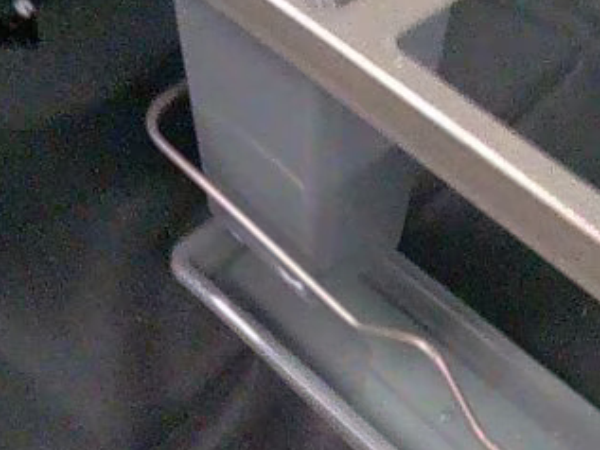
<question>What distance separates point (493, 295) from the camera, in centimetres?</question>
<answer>It's about 29.8 centimetres away.</answer>
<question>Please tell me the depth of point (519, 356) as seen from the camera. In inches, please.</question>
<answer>It's 10.4 inches away.</answer>
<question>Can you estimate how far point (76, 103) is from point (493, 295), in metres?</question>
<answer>0.209 metres</answer>
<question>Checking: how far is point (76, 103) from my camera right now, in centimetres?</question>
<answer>About 35.6 centimetres from the camera.</answer>
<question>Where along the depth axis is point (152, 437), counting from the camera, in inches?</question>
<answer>The depth is 10.2 inches.</answer>
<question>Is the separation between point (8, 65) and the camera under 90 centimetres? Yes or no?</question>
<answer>Yes.</answer>
